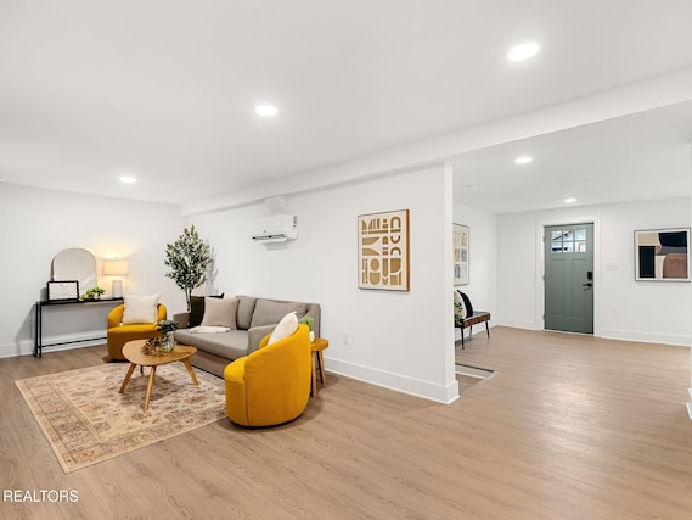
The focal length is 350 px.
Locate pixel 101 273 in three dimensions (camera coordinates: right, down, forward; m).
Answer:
(-3.90, 0.21, 5.80)

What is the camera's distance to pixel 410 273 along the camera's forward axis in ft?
11.6

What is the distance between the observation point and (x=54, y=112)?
278 cm

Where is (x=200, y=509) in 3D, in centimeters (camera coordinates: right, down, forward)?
(-77, 133, 191)

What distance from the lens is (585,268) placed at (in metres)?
6.38

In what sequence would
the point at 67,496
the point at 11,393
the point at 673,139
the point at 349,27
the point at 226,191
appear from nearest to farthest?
the point at 349,27, the point at 67,496, the point at 673,139, the point at 11,393, the point at 226,191

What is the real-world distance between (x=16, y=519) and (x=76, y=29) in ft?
8.13

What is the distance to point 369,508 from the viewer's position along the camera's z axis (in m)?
1.89

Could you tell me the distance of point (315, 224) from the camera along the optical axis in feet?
14.7

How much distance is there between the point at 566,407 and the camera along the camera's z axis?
3150 mm

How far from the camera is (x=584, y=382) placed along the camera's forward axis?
3.79 metres

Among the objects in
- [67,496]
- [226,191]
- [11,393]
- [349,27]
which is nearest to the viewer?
[349,27]

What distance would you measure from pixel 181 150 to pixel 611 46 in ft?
11.7

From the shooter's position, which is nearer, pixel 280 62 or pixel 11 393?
pixel 280 62

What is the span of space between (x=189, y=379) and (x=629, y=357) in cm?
575

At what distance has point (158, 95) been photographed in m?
2.47

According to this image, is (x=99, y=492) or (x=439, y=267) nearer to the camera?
(x=99, y=492)

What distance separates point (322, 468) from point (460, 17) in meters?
2.63

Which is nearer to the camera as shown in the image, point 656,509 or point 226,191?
point 656,509

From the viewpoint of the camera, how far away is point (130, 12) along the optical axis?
1660 millimetres

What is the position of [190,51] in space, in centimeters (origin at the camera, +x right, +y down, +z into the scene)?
(-84, -113, 195)

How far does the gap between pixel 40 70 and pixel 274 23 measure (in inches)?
60.8

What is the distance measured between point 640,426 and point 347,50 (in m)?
3.49
